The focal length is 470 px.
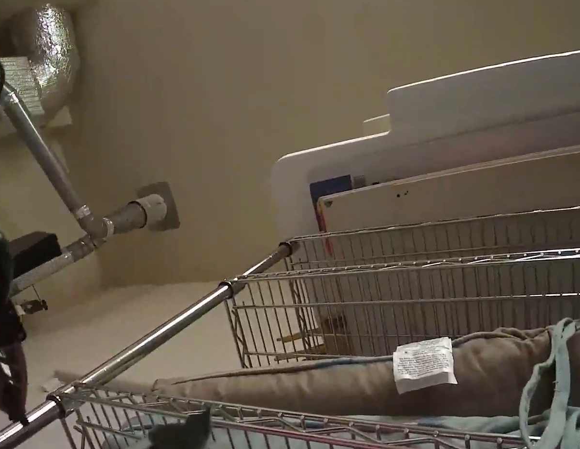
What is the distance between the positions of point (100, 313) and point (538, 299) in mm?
2478

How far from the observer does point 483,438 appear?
0.977 ft

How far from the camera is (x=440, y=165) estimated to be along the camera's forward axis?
37.20 inches

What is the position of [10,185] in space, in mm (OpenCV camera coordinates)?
(-1673, -296, 2643)

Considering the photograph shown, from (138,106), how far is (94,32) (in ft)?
1.72

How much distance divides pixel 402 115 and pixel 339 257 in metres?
0.29

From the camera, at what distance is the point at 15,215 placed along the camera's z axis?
2.65 meters

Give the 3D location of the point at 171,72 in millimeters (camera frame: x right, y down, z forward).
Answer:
(-609, -834, 2547)

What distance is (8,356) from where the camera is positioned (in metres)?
0.26

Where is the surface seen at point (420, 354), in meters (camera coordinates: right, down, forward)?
(0.122, 0.115, 0.438)

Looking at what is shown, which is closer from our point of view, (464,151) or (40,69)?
(464,151)

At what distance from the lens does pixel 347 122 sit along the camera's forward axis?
2232 mm

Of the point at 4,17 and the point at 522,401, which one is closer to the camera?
the point at 522,401

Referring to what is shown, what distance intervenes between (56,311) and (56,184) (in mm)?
968

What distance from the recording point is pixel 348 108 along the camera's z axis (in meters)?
2.21

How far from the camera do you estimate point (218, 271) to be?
275.9 cm

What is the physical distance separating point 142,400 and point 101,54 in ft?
9.00

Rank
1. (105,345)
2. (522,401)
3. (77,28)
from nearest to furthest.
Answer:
(522,401), (105,345), (77,28)

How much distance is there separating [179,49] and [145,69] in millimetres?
250

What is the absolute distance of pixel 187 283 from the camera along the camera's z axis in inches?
113.78

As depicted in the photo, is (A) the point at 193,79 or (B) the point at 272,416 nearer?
(B) the point at 272,416

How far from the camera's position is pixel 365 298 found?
0.98 meters

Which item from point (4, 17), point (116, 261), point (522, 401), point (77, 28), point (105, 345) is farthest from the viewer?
point (116, 261)
